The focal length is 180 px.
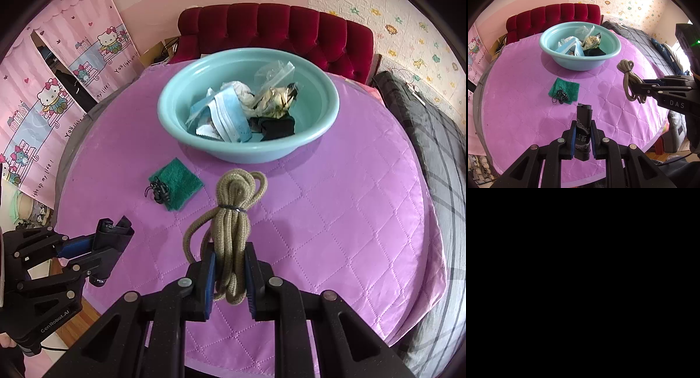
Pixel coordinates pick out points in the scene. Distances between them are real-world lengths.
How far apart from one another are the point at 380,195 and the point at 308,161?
0.137m

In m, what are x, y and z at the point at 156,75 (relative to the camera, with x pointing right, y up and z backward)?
(-0.222, 0.384, -0.411)

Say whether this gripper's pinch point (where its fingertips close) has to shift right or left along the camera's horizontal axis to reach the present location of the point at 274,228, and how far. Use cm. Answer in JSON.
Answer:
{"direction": "right", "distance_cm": 5.8}

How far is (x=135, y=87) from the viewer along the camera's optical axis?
1.338 feet

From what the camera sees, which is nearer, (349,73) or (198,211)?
(198,211)

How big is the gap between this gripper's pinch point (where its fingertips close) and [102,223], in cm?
11.7

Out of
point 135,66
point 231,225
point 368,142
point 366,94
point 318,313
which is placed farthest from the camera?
point 135,66

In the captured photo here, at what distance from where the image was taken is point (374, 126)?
9.99 inches

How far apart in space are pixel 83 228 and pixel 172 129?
0.289 meters

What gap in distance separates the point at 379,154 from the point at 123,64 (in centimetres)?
173.2

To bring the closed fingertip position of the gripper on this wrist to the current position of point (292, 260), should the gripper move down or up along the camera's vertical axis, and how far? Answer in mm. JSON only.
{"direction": "down", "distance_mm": 39}

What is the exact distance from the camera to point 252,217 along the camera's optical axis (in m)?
0.243

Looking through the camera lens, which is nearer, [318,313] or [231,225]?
[318,313]

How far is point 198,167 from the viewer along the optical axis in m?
0.285

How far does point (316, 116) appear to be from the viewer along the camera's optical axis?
0.723ft

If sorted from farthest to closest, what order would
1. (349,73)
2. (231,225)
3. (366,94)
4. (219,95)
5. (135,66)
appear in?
(135,66)
(349,73)
(366,94)
(219,95)
(231,225)

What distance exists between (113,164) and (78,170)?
13.7 centimetres

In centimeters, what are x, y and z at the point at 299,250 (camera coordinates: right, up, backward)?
(9.0, -6.3, -21.4)

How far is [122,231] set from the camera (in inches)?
5.85

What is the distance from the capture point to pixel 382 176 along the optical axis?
220mm

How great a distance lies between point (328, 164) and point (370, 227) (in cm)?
11.8

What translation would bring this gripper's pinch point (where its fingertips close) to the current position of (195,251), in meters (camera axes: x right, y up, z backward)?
(-0.049, -0.032, -0.111)

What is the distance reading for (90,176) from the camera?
31.8 centimetres

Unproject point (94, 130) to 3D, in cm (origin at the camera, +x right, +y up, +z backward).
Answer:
(-38.5, 20.2, -36.9)

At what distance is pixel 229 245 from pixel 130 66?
5.687 ft

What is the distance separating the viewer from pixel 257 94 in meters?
0.242

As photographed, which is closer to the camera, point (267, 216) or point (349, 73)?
point (267, 216)
